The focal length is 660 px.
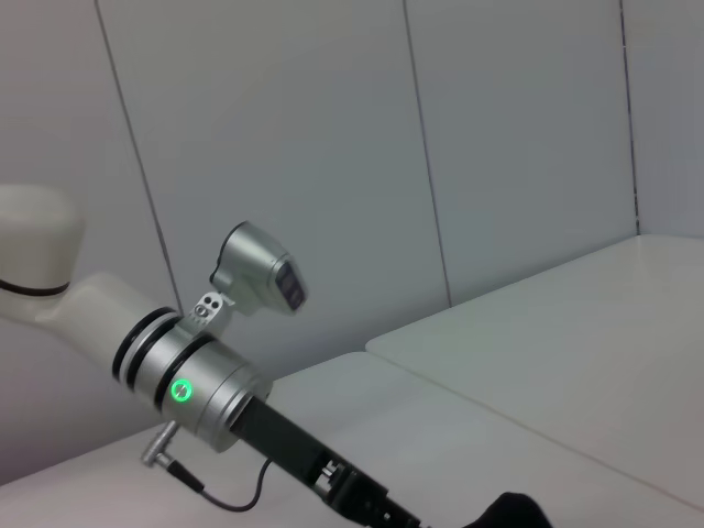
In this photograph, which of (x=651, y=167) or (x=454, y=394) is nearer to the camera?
(x=454, y=394)

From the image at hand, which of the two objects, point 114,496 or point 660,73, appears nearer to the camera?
point 114,496

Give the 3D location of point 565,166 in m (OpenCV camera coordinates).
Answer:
(0.336, -0.161, 1.086)

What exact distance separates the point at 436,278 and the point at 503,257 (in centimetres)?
12.7

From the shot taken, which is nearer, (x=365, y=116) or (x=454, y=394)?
(x=454, y=394)

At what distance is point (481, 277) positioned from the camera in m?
1.060

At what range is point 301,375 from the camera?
0.865 m

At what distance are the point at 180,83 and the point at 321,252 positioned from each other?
28.6cm

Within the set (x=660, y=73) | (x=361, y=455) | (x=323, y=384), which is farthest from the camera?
(x=660, y=73)

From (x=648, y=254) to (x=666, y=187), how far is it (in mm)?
125

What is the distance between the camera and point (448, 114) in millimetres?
970

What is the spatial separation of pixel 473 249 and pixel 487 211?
0.204ft

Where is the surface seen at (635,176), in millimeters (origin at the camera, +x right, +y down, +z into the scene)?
(473, -153, 1149)

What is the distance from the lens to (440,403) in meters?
0.722

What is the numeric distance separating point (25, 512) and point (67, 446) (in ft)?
0.546

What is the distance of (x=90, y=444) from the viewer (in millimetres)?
835

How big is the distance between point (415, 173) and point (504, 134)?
0.163 m

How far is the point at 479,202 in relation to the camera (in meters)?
1.029

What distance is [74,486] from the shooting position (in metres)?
0.693

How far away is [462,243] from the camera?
40.60 inches

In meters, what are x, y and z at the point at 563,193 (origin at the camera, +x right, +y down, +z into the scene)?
(0.336, -0.120, 1.097)

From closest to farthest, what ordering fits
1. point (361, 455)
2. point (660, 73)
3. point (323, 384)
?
point (361, 455) < point (323, 384) < point (660, 73)

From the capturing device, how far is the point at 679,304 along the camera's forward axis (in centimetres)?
86.0
